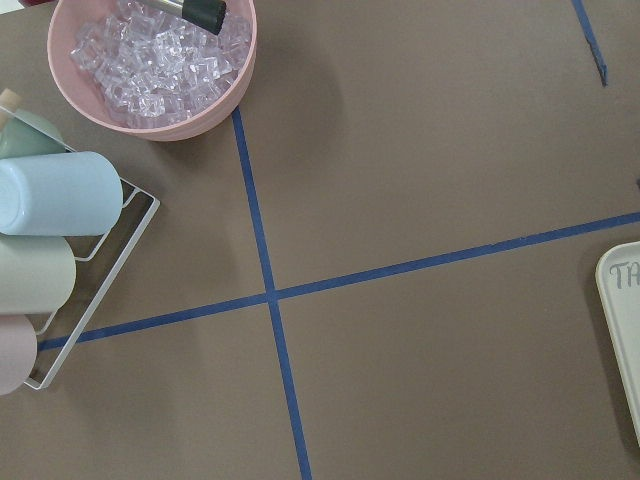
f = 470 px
From the camera, how far is the pink ice bowl at x=155, y=62?
[A] 91.3 cm
[B] 46.8 cm
=> [B]
Which is at a greater distance from the camera, the spot at x=359, y=16 or the spot at x=548, y=428?
[A] the spot at x=548, y=428
[B] the spot at x=359, y=16
=> [B]
Where along the depth axis is the cup rack at x=119, y=267, counting from the camera?
[A] 12.9 cm
[B] 6.6 cm
[C] 25.2 cm
[D] 49.2 cm
=> [D]
